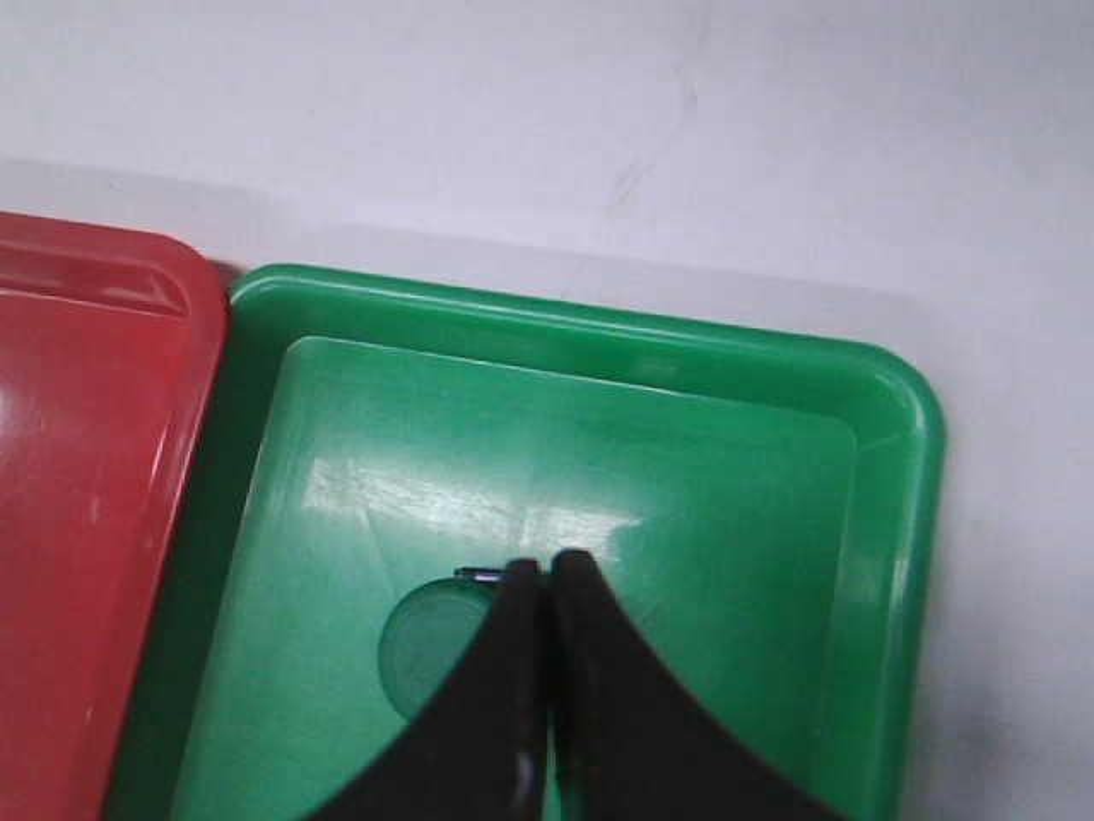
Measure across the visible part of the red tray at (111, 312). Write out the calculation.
True span ≈ 17.9 cm
Edges: (112, 230), (112, 756)
Apparent span = 756 − 230 = 526 px
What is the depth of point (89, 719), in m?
0.27
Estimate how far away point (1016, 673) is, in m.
0.27
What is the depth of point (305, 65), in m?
0.34
